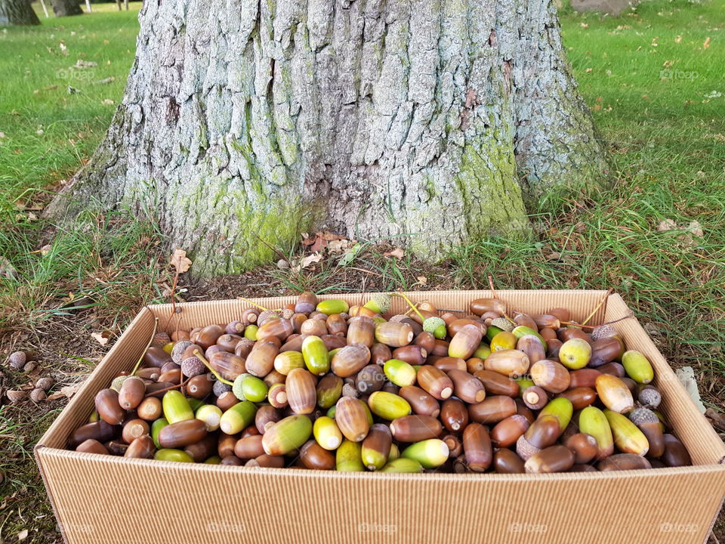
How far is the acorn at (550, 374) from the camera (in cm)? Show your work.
Edges: (530, 375), (570, 376)
True span ≈ 2.5 cm
Span in the image = sqrt((570 - 530)^2 + (376 - 375)^2) = 40 px
Focal length ≈ 520 px
Distance from the camera = focal length * true span / span in the image = 520 * 2.5 / 40 = 32.5 cm
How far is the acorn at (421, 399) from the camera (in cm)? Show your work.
Edges: (399, 388), (438, 415)
True span ≈ 2.9 cm
Span in the image = sqrt((438 - 399)^2 + (415 - 388)^2) = 47 px
Distance from the camera = focal length * true span / span in the image = 520 * 2.9 / 47 = 32.1 cm
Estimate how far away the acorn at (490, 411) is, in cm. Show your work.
Edges: (471, 420), (514, 399)
True span ≈ 2.9 cm
Span in the image = sqrt((514 - 471)^2 + (420 - 399)^2) = 48 px
Distance from the camera = focal length * true span / span in the image = 520 * 2.9 / 48 = 31.4 cm
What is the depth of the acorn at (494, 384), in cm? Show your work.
Edges: (474, 375), (519, 390)
True span ≈ 3.0 cm
Span in the image = sqrt((519 - 474)^2 + (390 - 375)^2) = 47 px
Distance from the camera = focal length * true span / span in the image = 520 * 3.0 / 47 = 33.2 cm
